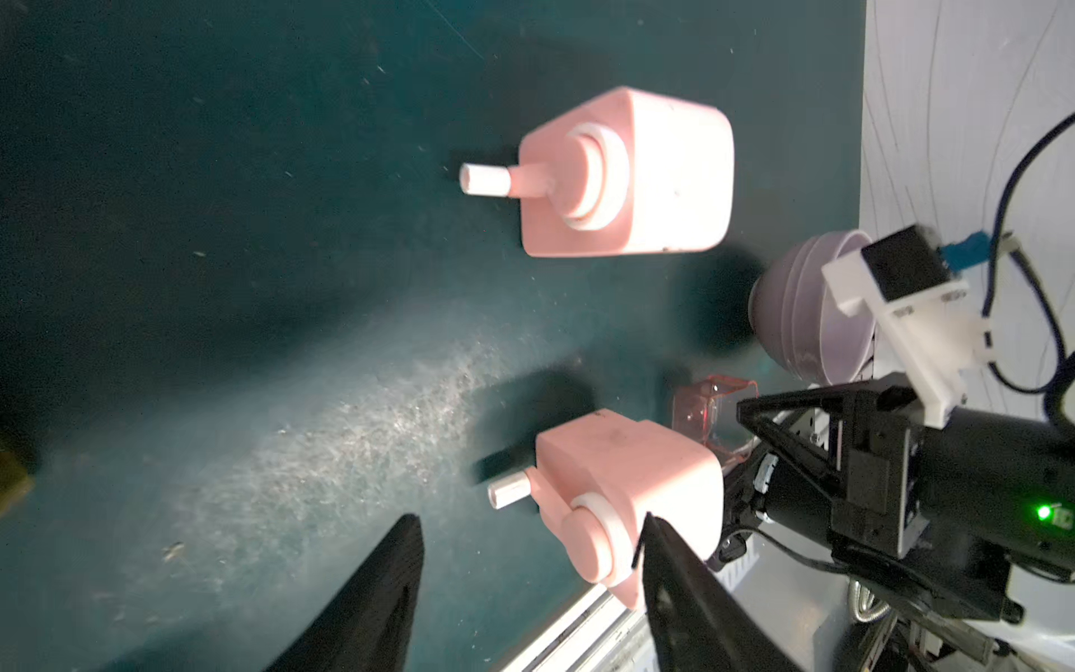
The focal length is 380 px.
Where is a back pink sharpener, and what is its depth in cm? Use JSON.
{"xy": [621, 176], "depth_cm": 12.4}
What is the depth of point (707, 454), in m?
0.181
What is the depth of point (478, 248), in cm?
18.1
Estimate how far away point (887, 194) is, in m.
0.457
